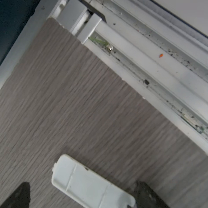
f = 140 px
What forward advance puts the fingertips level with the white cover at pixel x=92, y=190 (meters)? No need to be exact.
0.01 meters
